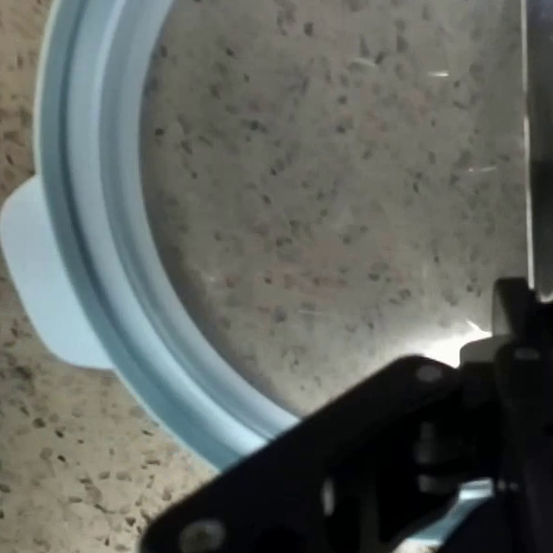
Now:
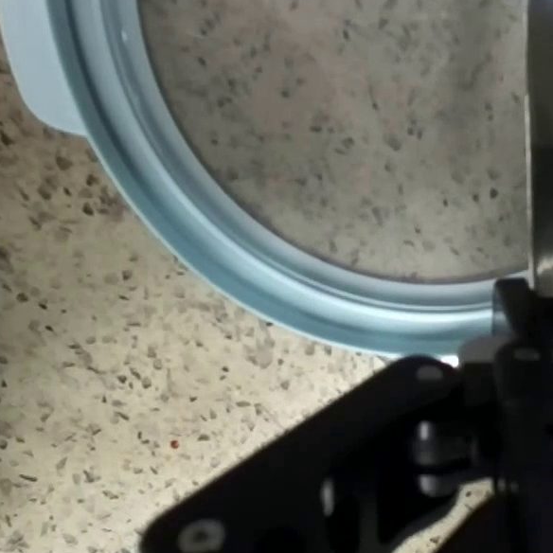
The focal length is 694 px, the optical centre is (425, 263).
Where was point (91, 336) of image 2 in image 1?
[101, 471]
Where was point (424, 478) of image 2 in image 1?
on the gripper
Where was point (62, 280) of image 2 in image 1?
[85, 409]
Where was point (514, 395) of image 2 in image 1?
on the gripper
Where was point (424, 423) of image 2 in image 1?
on the gripper
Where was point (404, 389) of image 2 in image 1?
on the gripper
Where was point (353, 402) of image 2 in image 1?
on the gripper
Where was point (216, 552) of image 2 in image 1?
on the gripper
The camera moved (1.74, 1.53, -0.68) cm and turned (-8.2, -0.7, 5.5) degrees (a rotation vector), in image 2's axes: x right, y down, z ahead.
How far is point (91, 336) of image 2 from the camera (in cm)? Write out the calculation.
Match in image 1: (101, 471)
Lens distortion: small
Without the rotation = (101, 471) rotated by (8.2, 0.7, -5.5) degrees = (138, 394)
Shift in y = 394 - 336 = 58 px
Pixels from centre = 394 - 263 = 131 px
Depth = (focal length · move down - pixels from centre · move ahead) / shift = (694 · 1.53 - 131 · (-0.68)) / 58 = (1061.82 - (-89.08)) / 58 = 1150.9 / 58 = 19.8 cm
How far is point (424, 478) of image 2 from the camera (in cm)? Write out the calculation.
Match in image 1: it moves with the camera, so can't triangulate
Depth by eye ≈ 12.2 cm
